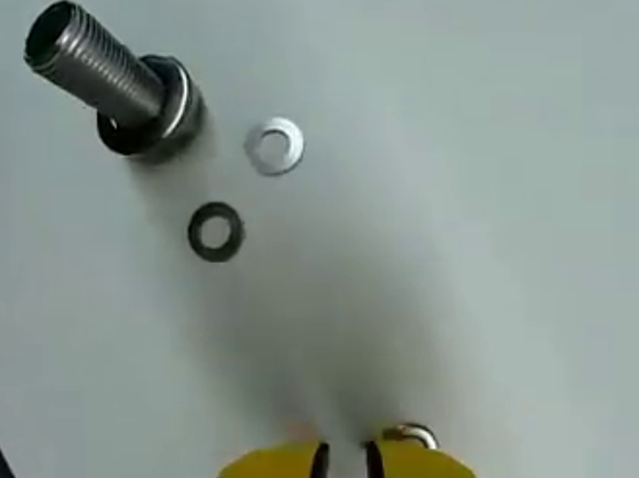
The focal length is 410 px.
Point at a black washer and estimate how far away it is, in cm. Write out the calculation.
Location: (214, 212)
Edges: (215, 203), (215, 261)
Size in pixels = 261 − 203 = 58 px
Physical size ≈ 1.9 cm
Depth = focal length × physical size ÷ size in pixels = 410 × 1.9 ÷ 58 = 13.4 cm
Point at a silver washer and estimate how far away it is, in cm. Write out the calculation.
Location: (278, 127)
Edges: (250, 160), (302, 134)
Size in pixels = √((302 − 250)² + (160 − 134)²) = 58 px
Physical size ≈ 1.9 cm
Depth = focal length × physical size ÷ size in pixels = 410 × 1.9 ÷ 58 = 13.4 cm
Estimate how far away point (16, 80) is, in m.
0.140
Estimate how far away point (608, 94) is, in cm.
12.1
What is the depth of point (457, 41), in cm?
12.6
